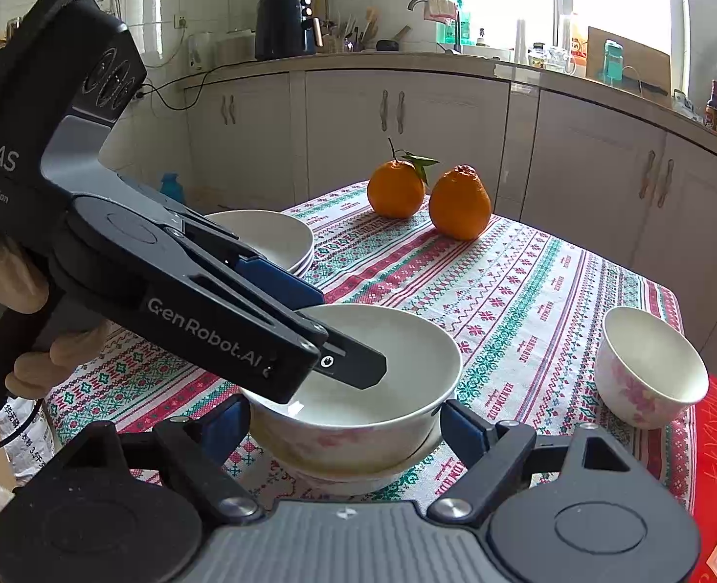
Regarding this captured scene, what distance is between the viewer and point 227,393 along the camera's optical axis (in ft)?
0.778

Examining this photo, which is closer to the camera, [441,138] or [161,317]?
[161,317]

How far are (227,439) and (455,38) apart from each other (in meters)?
1.531

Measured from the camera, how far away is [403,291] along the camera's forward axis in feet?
1.158

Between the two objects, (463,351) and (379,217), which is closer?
(463,351)

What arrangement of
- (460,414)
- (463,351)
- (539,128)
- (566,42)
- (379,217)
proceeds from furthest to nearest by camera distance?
(566,42) > (539,128) > (379,217) > (463,351) > (460,414)

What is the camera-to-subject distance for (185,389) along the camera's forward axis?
23.6 centimetres

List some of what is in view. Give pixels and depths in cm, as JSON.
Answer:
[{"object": "white dish", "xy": [359, 476], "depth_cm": 12.7}]

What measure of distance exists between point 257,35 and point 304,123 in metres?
0.484

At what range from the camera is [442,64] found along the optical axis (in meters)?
0.900

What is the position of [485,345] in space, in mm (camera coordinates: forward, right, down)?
(288, 106, 44)

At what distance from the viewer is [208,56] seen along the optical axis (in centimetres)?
146.2

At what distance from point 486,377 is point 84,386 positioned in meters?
0.319

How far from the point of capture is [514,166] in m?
0.960

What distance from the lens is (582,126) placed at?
2.569ft

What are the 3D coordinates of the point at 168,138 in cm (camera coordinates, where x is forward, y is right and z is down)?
(160.4, -97.7, -81.7)

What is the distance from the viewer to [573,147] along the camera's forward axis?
826mm

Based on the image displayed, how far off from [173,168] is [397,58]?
132.7cm
